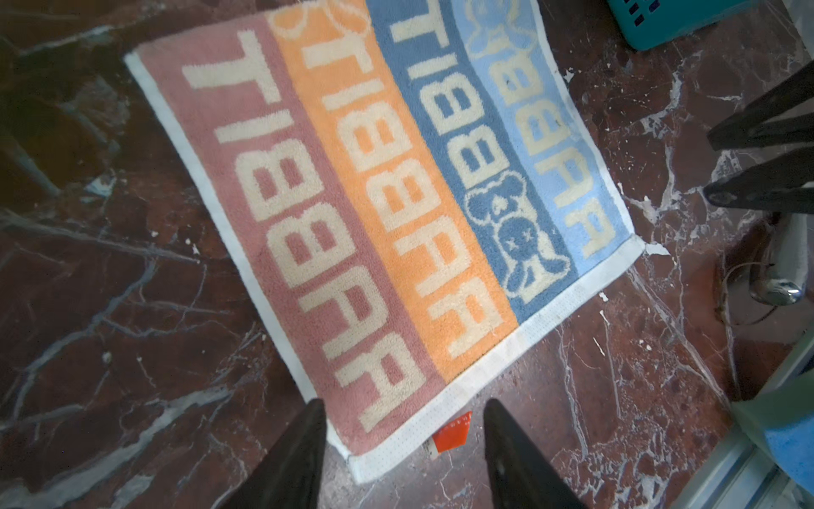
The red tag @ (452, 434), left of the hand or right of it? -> right
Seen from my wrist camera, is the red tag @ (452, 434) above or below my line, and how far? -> down: 8.2 cm
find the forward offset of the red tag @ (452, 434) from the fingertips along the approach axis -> roughly 4.7 cm
